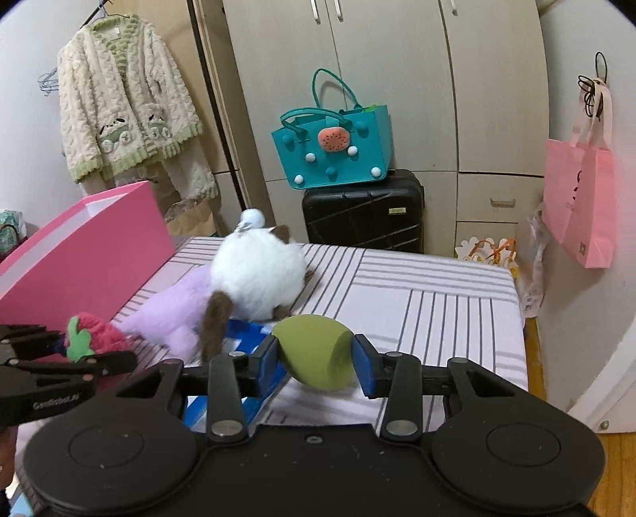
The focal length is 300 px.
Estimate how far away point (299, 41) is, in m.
0.731
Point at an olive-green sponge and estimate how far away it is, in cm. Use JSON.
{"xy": [314, 350], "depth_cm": 14.1}
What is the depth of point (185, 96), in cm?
92.8
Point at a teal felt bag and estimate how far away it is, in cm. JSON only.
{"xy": [334, 146], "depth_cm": 73.1}
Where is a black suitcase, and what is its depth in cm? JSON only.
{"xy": [366, 210], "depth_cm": 80.8}
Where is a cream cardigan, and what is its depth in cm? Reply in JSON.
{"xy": [127, 107], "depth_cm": 77.3}
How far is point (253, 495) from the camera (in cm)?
3.8
